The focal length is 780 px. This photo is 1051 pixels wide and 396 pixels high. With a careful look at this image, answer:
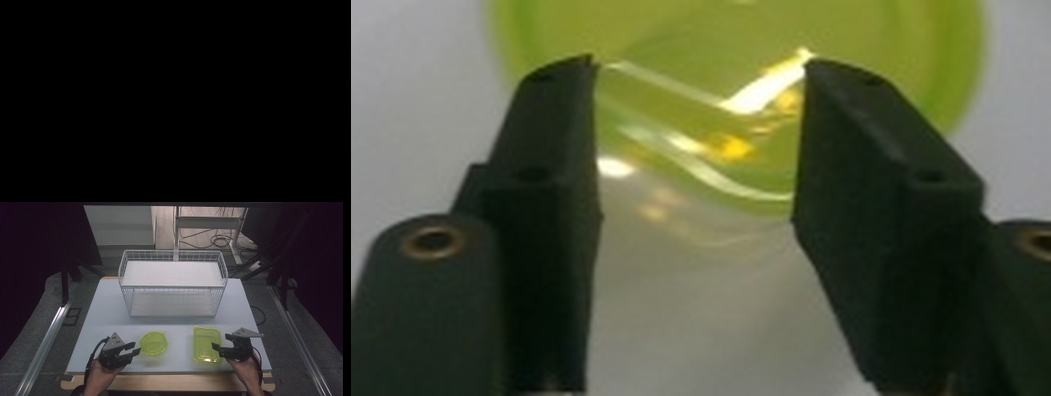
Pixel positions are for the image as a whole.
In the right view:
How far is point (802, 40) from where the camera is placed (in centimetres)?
20.3

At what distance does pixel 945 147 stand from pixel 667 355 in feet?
0.357

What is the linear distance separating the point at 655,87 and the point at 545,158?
0.107 metres

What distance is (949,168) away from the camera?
8.6cm

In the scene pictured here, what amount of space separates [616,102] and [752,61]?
3.7 cm

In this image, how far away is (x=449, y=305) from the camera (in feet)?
0.220

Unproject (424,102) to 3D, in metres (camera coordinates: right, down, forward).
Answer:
(-0.076, -0.027, 0.207)

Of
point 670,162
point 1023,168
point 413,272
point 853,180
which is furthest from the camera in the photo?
point 1023,168

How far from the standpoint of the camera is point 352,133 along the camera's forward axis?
0.650 feet

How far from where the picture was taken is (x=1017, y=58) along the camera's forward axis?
0.815 ft

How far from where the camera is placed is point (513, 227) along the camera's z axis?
8.2 centimetres

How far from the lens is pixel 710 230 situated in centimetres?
20.2

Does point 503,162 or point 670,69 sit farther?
point 670,69

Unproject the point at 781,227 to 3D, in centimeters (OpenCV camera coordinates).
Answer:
(2.1, 0.7, 20.6)

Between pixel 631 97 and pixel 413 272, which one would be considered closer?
pixel 413 272

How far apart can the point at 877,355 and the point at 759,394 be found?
96 millimetres

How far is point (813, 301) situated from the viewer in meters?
0.198
